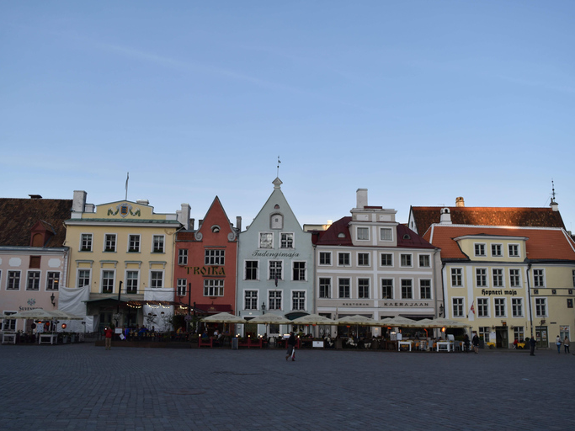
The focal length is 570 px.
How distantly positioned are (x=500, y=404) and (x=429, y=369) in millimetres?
10325

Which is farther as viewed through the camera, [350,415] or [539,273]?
[539,273]

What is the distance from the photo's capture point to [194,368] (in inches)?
863

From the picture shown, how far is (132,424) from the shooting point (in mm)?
10033

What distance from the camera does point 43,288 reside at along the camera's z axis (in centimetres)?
4845

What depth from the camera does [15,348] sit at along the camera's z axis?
32558mm

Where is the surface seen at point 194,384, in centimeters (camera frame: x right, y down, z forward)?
(-267, 487, 1643)

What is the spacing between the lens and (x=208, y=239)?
5027cm

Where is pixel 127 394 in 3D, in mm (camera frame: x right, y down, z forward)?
(-3917, 4382, 13936)

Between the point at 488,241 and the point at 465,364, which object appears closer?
the point at 465,364

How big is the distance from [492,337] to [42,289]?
38970 millimetres

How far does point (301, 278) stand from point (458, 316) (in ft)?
47.1

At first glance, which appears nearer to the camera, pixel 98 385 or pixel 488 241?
pixel 98 385

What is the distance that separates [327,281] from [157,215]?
16.3 meters

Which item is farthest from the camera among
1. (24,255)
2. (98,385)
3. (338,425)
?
(24,255)

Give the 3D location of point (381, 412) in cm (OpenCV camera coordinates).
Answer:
(193, 405, 1168)

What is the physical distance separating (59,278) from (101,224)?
575 centimetres

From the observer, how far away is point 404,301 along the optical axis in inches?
1978

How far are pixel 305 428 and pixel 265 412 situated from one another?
179 cm

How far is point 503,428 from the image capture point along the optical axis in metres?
10.2

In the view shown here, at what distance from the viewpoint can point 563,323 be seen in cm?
5068

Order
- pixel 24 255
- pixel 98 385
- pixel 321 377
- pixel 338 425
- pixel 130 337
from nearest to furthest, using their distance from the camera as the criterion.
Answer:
1. pixel 338 425
2. pixel 98 385
3. pixel 321 377
4. pixel 130 337
5. pixel 24 255

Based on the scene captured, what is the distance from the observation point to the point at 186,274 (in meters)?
49.6
